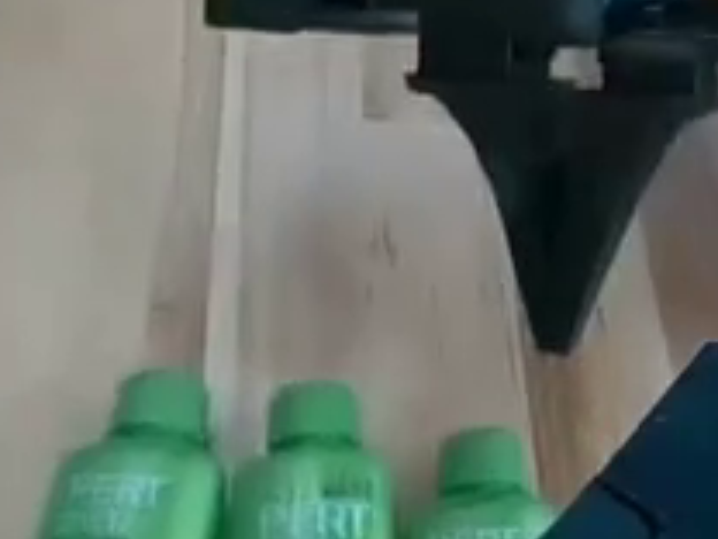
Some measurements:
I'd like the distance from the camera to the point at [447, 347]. 0.332 metres or so.
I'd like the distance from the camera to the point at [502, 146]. 0.271 metres or so.
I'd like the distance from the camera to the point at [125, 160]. 0.368 metres or so.
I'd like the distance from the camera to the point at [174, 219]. 0.356 metres or so.
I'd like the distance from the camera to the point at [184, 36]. 0.398 metres or so.
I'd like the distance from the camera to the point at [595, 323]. 0.337 metres or so.
